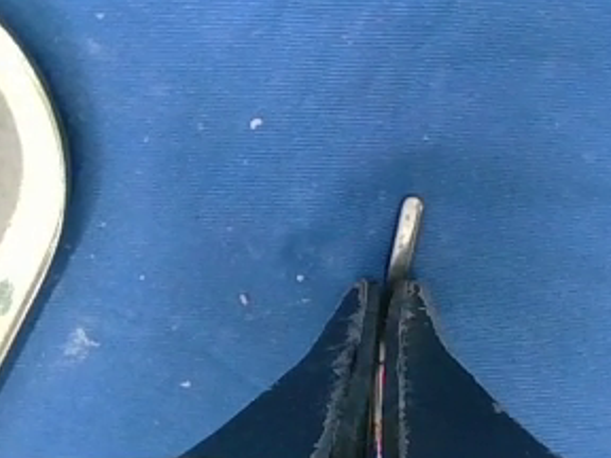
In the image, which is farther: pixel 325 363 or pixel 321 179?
pixel 321 179

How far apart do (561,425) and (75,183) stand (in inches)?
3.78

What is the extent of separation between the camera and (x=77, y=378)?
0.157 meters

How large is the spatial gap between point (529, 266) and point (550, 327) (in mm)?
13

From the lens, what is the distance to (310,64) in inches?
5.26

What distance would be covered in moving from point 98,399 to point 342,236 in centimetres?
5.4

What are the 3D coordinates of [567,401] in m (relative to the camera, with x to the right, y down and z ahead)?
(0.048, 0.032, 0.149)

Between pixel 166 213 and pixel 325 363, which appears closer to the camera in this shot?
pixel 325 363

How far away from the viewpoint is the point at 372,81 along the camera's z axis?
0.133 metres

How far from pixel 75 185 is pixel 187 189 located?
0.73 inches

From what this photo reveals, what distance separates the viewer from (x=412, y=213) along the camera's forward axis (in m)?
0.139

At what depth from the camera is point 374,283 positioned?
14.3 cm

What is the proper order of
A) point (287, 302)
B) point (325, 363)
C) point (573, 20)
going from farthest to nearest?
point (287, 302) > point (573, 20) > point (325, 363)

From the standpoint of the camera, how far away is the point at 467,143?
135mm

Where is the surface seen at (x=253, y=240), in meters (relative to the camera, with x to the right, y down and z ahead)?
(-0.008, 0.002, 0.145)

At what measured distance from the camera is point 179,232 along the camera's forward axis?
0.146 m

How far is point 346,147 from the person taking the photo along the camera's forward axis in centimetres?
13.8

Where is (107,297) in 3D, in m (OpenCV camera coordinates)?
(-0.033, 0.012, 0.151)

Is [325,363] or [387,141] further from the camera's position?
[387,141]

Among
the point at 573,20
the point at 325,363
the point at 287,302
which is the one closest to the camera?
the point at 325,363

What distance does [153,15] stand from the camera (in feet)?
0.438

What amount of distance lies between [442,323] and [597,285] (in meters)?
0.028

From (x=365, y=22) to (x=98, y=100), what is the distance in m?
0.045
